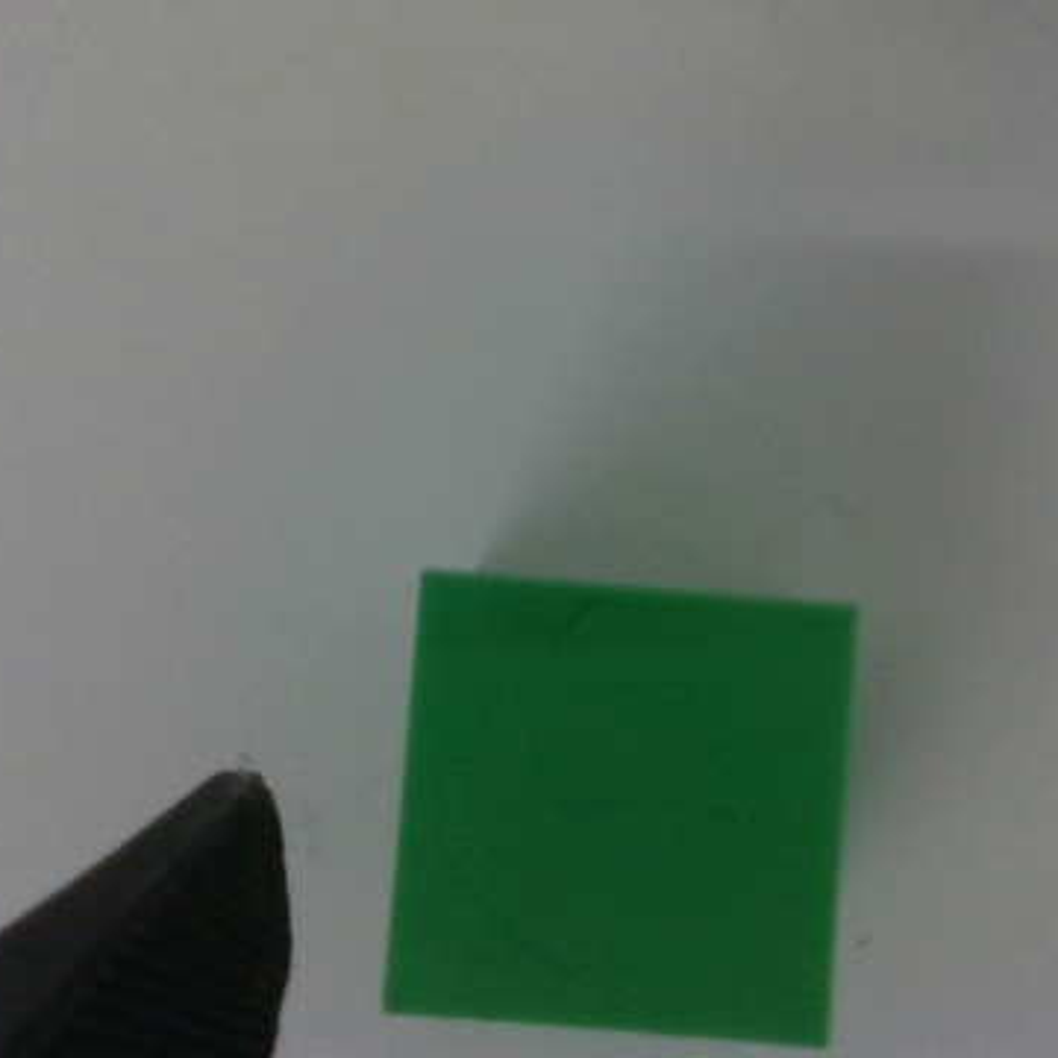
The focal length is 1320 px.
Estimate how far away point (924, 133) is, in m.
0.201
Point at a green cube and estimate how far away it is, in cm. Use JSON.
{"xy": [630, 709], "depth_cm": 14.6}
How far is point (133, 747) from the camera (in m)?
0.193
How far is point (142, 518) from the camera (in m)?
0.195
